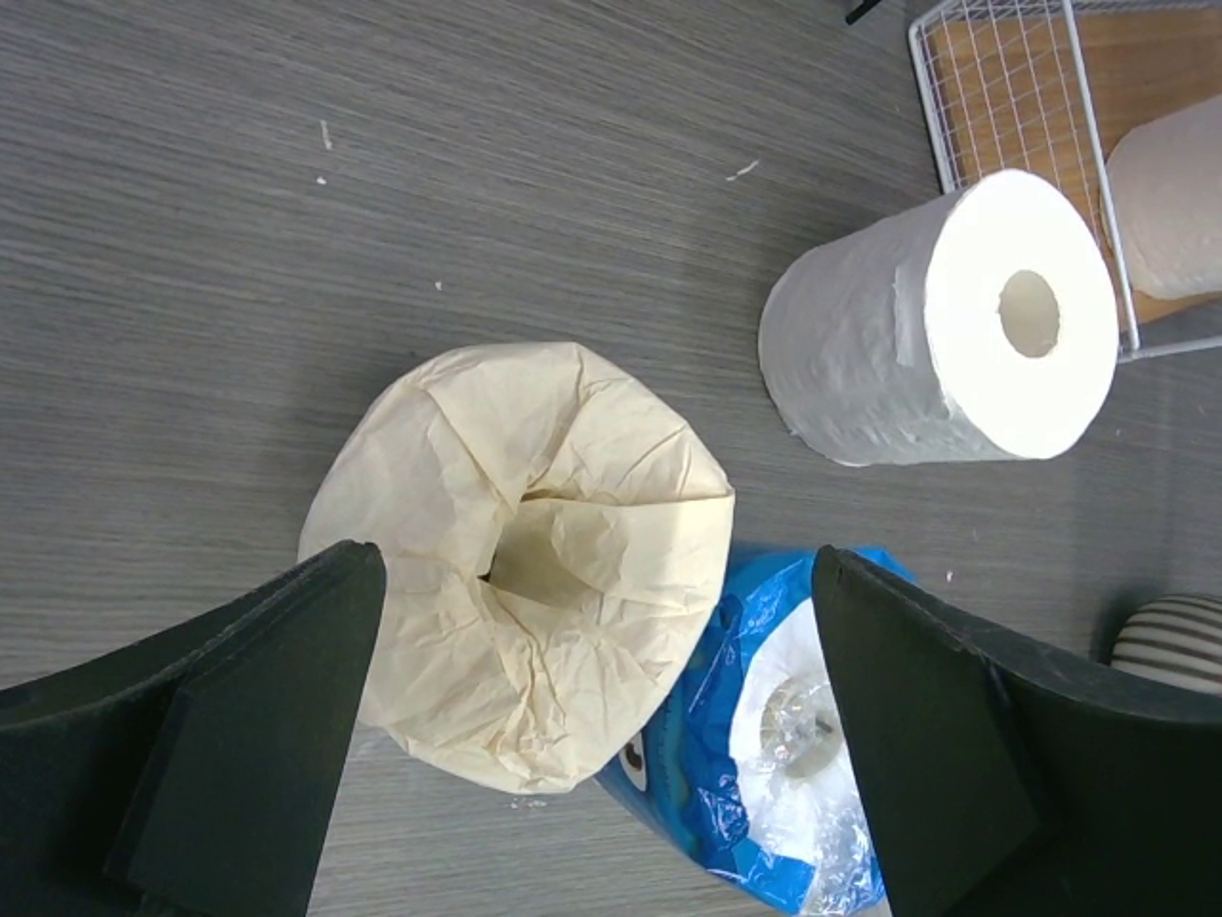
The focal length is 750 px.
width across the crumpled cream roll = 10 cm
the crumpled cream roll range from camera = 18 cm
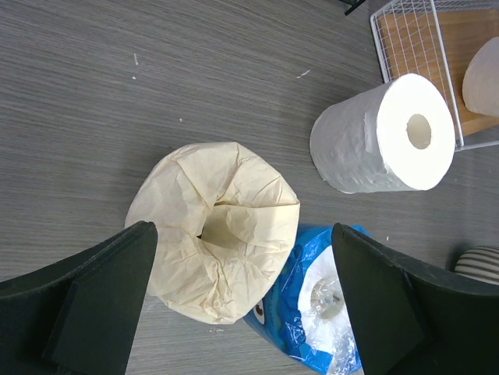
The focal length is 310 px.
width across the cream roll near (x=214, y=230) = 10 cm
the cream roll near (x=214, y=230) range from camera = 21 cm
